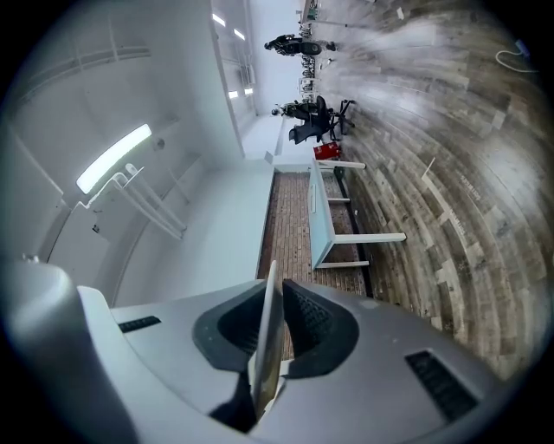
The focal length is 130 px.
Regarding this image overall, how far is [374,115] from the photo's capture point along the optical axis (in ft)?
3.77

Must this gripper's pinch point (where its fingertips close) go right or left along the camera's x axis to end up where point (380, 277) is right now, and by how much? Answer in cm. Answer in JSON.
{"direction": "right", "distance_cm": 117.0}

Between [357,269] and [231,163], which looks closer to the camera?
[357,269]

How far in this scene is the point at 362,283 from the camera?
1390mm

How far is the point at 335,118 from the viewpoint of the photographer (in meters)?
2.27

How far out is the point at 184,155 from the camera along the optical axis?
2380 mm

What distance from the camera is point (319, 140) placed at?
267.6 cm

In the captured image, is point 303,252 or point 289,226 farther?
point 289,226

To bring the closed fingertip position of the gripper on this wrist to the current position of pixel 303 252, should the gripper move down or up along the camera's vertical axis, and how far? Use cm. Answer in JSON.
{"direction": "down", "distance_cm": 41.3}

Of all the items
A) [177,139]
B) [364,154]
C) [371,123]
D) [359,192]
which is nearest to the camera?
[371,123]

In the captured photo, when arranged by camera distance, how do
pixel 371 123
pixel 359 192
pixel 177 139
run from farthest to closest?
1. pixel 177 139
2. pixel 359 192
3. pixel 371 123

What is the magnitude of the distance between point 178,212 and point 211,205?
0.69 metres

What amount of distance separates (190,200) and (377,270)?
11.048 ft

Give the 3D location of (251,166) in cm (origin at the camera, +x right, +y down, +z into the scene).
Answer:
(-61.6, -118.8, 284.3)

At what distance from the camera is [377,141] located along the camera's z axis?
1209mm

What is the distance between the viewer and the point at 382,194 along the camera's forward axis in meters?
1.25

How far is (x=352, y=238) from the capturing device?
93.9cm

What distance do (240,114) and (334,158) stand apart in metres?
4.25

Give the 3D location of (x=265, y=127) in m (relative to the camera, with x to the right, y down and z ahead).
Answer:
(-0.530, -3.686, 4.670)

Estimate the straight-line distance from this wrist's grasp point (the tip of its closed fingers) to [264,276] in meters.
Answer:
1.66

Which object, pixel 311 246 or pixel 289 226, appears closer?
pixel 311 246

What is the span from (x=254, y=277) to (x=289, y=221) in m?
1.01

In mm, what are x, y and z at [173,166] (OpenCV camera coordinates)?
(-2098, -1057, 2101)

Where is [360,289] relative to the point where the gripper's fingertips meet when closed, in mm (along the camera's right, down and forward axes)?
(1026, 820, 1246)

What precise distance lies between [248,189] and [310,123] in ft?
5.69

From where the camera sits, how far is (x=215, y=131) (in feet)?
7.45

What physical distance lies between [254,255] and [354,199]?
5.885ft
